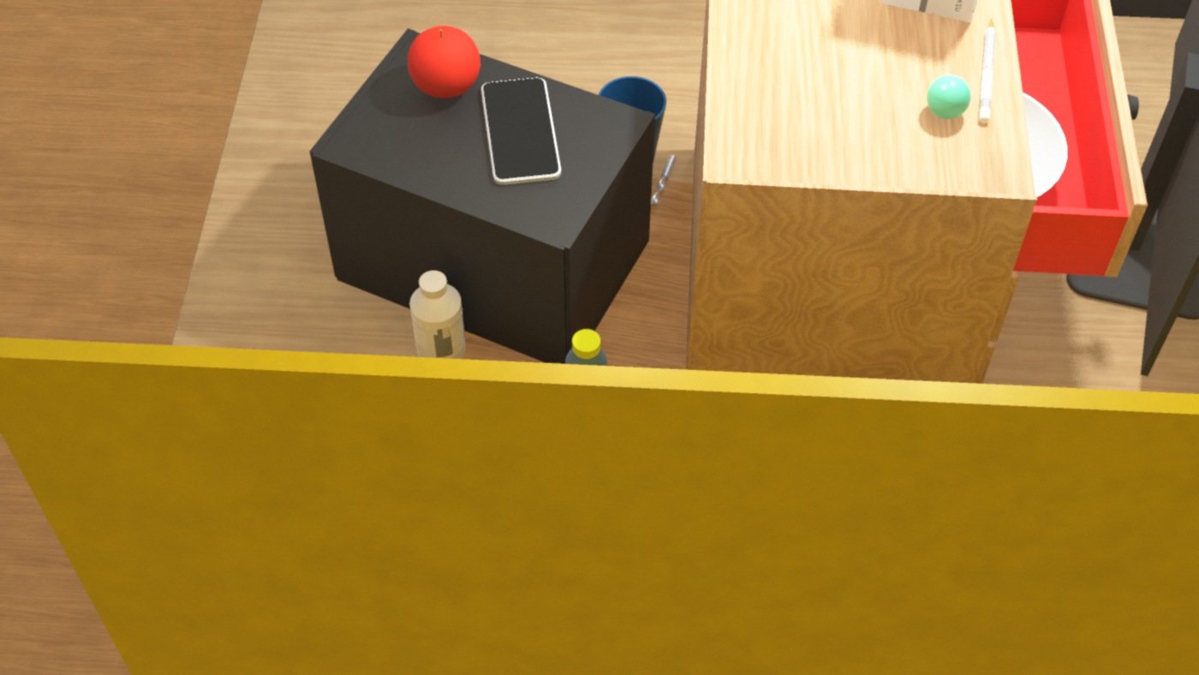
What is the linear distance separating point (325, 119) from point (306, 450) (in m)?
0.785

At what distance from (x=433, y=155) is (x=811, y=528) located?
1.966ft

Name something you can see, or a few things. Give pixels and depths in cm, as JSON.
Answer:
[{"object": "bottle", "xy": [438, 318], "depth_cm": 177.4}]

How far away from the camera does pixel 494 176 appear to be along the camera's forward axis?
67.61 inches

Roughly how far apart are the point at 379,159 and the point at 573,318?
273 millimetres

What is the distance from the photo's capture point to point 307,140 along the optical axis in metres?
2.056

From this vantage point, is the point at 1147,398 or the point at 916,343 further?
the point at 916,343

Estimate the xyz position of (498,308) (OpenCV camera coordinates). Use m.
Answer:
(-0.115, -0.032, 1.808)

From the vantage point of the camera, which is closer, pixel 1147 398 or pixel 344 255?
pixel 1147 398

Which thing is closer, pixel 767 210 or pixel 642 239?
pixel 767 210

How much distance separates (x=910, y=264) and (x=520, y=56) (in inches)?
29.53

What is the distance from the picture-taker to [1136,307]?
1899mm

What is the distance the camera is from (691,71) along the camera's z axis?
2.135 m

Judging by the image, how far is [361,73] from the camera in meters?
2.129

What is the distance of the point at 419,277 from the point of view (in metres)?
1.834

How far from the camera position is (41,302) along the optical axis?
3080 mm

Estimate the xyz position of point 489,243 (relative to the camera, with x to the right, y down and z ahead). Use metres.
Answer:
(-0.118, -0.101, 1.719)

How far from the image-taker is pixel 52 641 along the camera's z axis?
2660 mm
